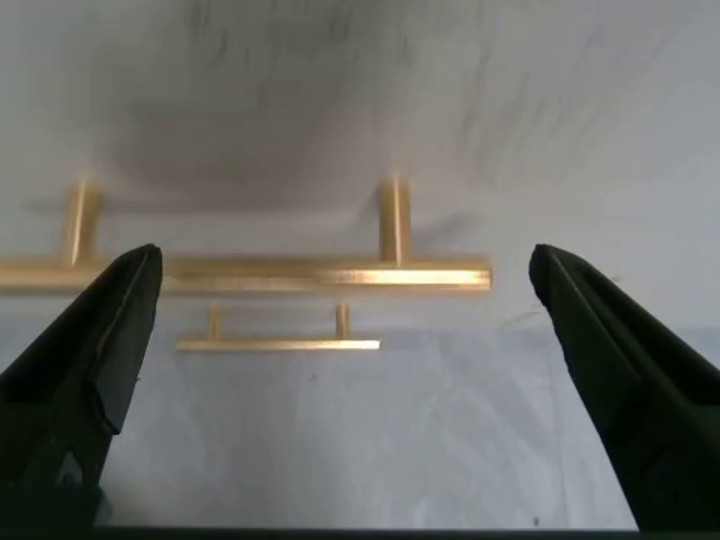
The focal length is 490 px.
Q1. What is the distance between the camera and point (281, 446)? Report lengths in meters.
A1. Depth: 0.487 m.

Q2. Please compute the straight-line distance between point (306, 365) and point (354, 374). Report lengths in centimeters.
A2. About 5.1 cm.

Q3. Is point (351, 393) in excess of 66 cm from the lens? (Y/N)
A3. N.

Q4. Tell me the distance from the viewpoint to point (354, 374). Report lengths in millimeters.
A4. Point (354, 374) sits about 511 mm away.

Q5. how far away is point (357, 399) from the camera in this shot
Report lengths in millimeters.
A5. Roughly 506 mm.

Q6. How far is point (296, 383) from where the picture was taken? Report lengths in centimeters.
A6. Roughly 50.2 cm from the viewpoint.

